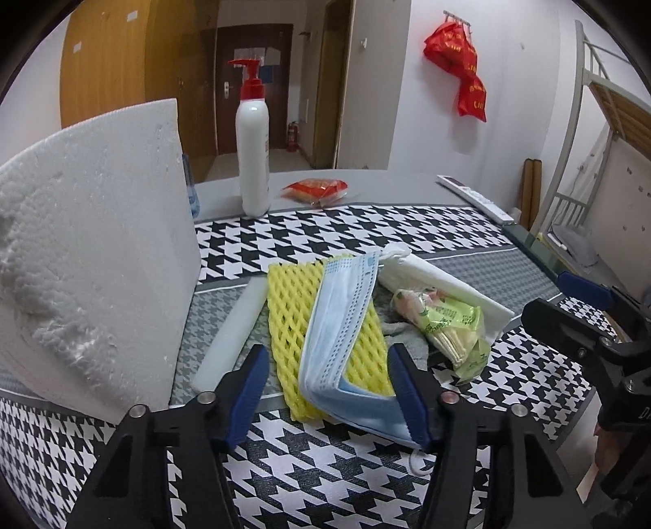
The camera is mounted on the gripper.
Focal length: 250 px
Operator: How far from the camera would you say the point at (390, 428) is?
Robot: 10.9 centimetres.
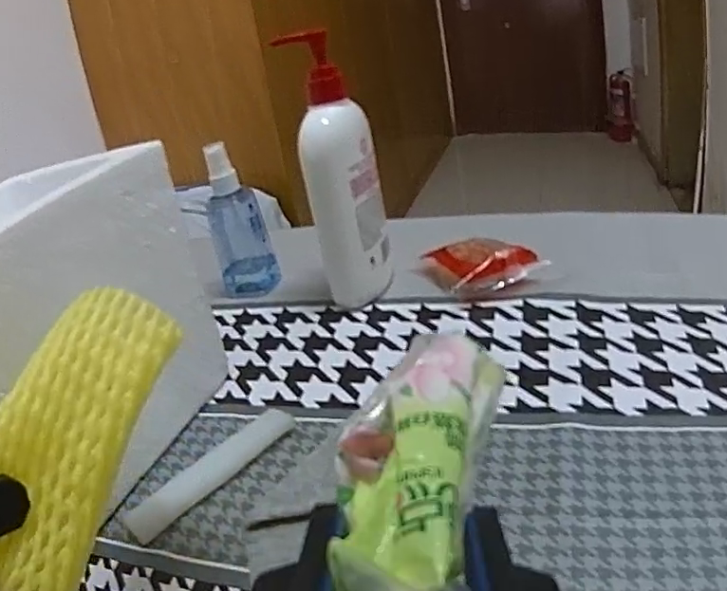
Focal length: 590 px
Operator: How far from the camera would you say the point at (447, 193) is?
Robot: 284.1 centimetres.
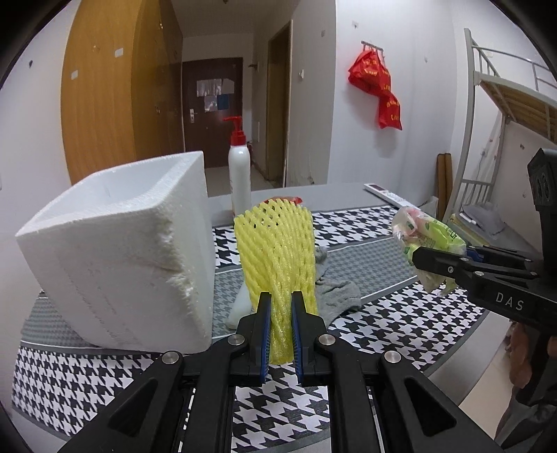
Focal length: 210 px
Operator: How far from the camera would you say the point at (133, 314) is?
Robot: 13.9 centimetres.
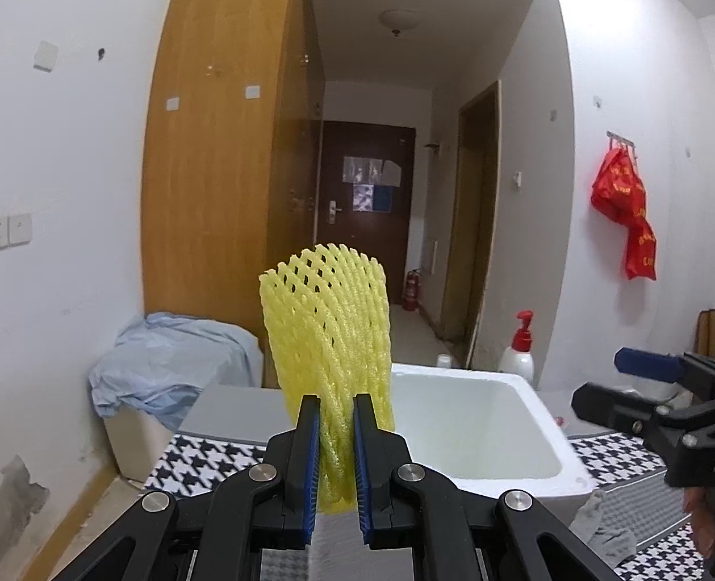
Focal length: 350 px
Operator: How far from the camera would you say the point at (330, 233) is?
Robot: 385.9 centimetres.
